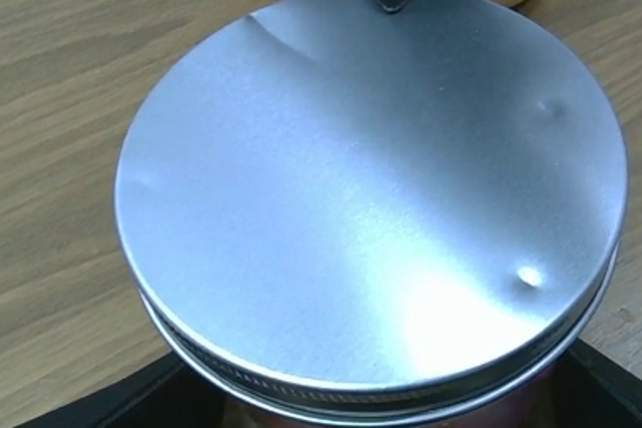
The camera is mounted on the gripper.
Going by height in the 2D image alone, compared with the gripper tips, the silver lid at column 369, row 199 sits higher.
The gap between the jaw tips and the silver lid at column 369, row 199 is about 6.3 cm.
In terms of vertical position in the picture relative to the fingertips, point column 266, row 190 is further up.
